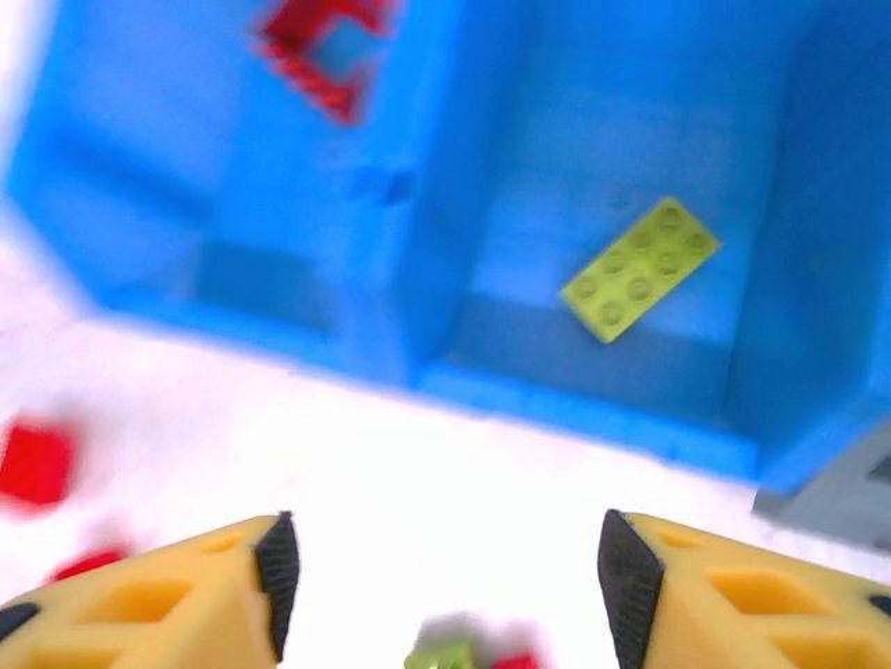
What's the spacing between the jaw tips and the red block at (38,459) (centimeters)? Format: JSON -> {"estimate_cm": 30.4}
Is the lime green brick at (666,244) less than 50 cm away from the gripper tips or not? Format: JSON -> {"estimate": true}
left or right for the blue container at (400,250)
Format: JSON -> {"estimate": "left"}
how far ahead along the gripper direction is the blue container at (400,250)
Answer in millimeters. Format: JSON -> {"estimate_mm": 100}
